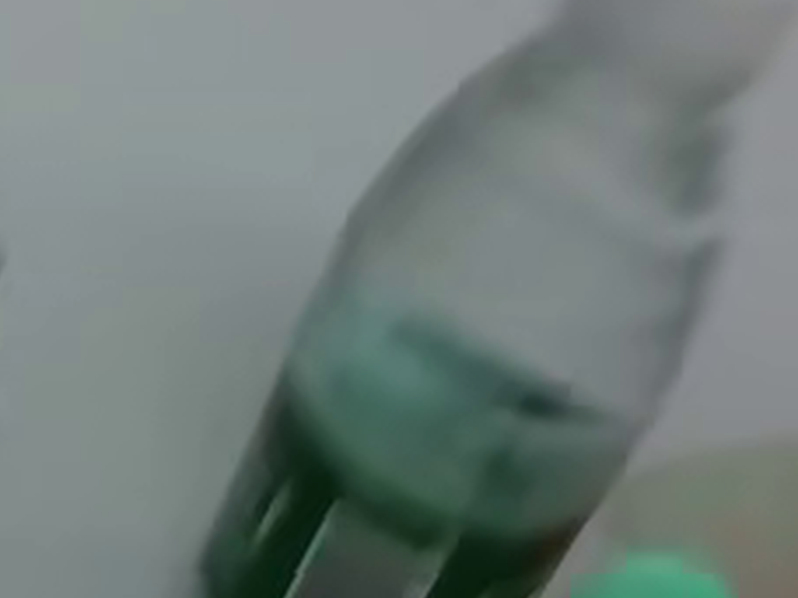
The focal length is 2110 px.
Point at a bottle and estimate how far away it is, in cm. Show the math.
Pixel: (498, 319)
Endpoints: (337, 256), (656, 408)
Apparent size = sqrt((656 - 337)^2 + (408 - 256)^2) = 353 px
True size: about 5.9 cm
Depth = focal length * true size / apparent size = 2110 * 5.9 / 353 = 35.3 cm
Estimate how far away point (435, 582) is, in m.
0.36
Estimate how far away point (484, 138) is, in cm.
33.6
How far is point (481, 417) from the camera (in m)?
0.34
